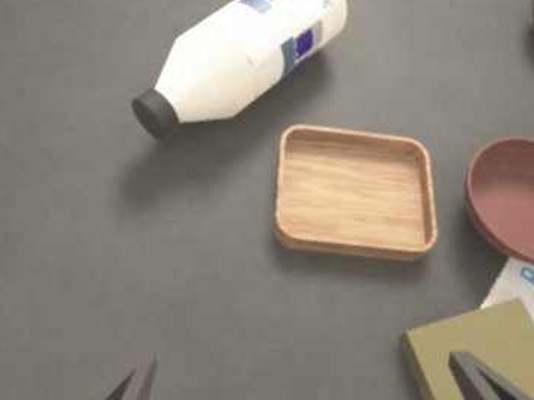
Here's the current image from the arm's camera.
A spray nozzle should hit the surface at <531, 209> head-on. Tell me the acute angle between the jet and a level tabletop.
90 degrees
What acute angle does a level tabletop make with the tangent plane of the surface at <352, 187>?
0 degrees
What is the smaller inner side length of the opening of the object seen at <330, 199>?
0.081 meters
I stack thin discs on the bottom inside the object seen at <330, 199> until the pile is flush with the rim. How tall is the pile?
0.013 meters
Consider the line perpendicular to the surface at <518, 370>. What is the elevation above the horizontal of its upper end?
90 degrees
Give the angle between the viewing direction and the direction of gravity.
29 degrees
